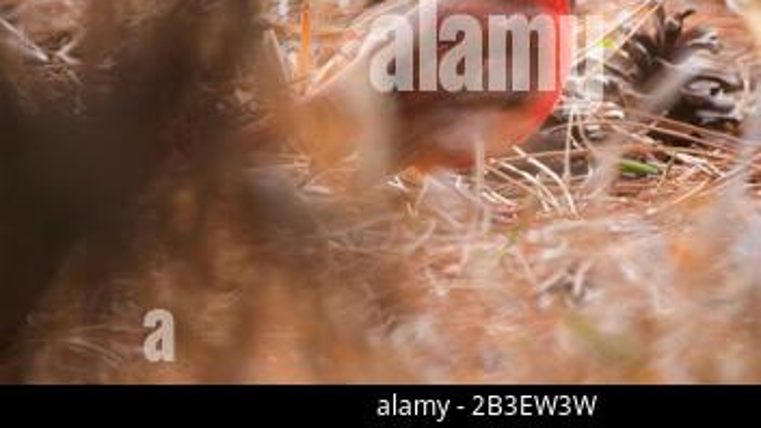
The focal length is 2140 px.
1. Which is at a greater distance from the camera, the pine cone seen at [677, 74] or the spot at [256, 314]?
The pine cone seen at [677, 74].
2. Does the gap between the lens and the northern cardinal seen at [470, 109] exceed 40 cm?
Yes.
3. The spot at [217, 243] — depth in centimetres?
Roughly 78.7 cm.
4. Tell me the distance from the viewpoint to the spot at [232, 318]. Answer in centimetres.
Roughly 80.6 cm.
